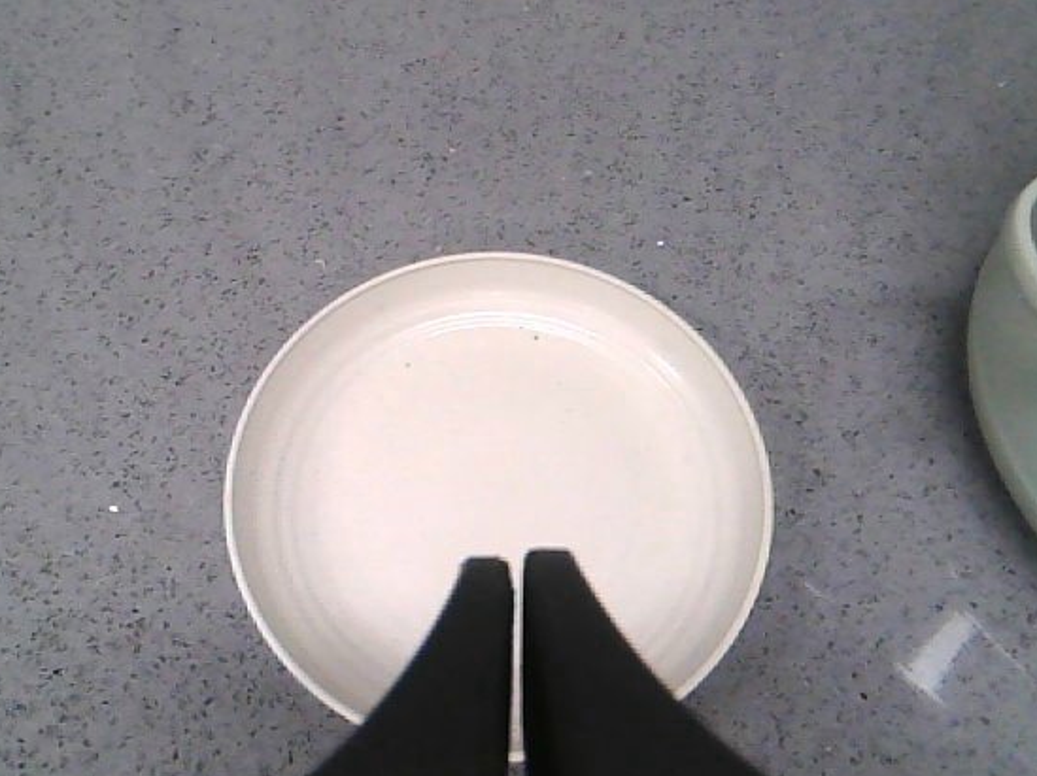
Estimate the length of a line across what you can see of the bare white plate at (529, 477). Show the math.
True size ~ 19.3 cm
Edges: (225, 501), (766, 460)
Apparent size = sqrt((766 - 225)**2 + (501 - 460)**2) = 543 px
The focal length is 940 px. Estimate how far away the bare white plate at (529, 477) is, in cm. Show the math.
Distance from the camera = focal length * true size / apparent size = 940 * 19.3 / 543 = 33.4 cm
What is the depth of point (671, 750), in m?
0.075
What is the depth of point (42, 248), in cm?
41.5
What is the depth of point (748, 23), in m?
0.508
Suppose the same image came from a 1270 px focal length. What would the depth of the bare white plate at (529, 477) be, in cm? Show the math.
Distance from the camera = focal length * true size / apparent size = 1270 * 19.3 / 543 = 45.1 cm
